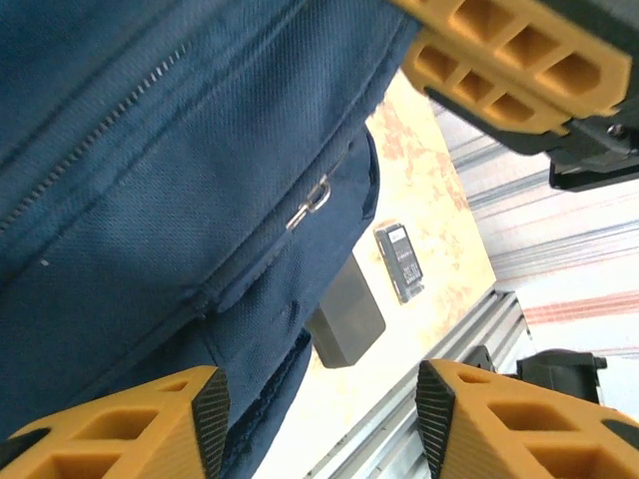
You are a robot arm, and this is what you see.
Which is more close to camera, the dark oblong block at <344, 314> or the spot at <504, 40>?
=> The spot at <504, 40>
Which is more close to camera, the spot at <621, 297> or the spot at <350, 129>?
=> The spot at <350, 129>
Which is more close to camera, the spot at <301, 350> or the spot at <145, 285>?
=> The spot at <145, 285>
